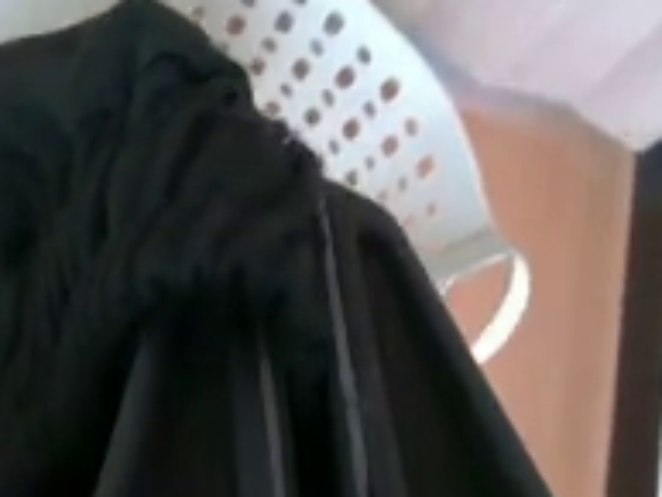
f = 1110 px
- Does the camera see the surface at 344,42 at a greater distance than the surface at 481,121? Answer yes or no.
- No.
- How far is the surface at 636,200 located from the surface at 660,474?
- 33.9 centimeters.
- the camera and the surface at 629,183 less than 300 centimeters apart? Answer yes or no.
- Yes.
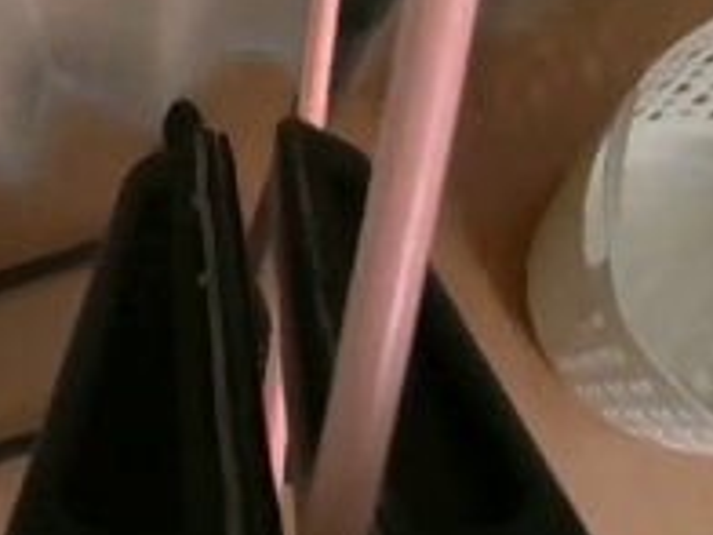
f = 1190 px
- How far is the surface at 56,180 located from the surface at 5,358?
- 19.2 centimeters.
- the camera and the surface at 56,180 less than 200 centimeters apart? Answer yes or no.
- Yes.
